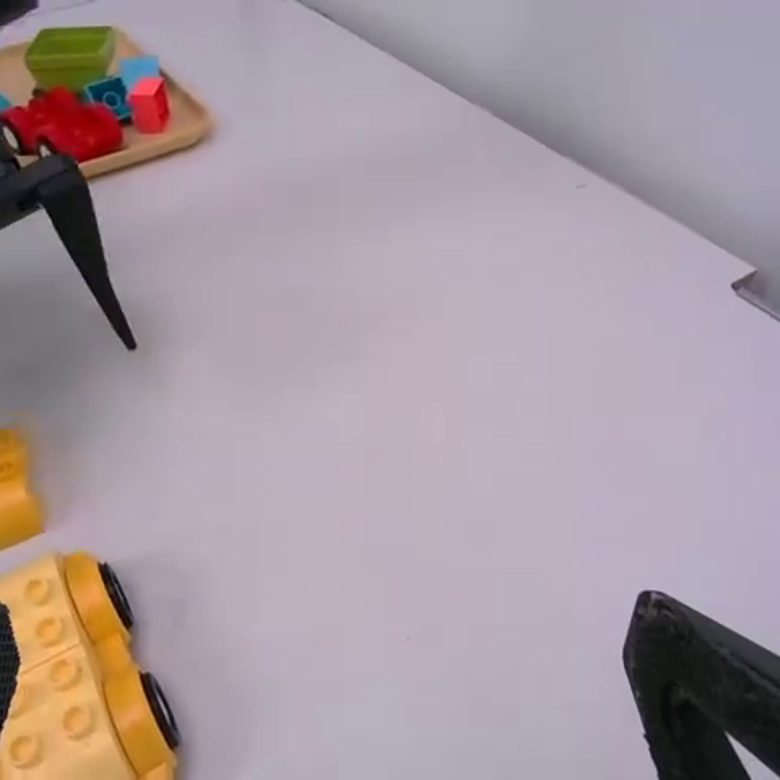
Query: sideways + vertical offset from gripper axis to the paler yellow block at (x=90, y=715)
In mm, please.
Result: Needs 69 millimeters left and 98 millimeters down to point at the paler yellow block at (x=90, y=715).
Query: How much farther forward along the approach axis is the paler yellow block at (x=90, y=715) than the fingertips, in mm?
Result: 60 millimeters in the pointing direction.
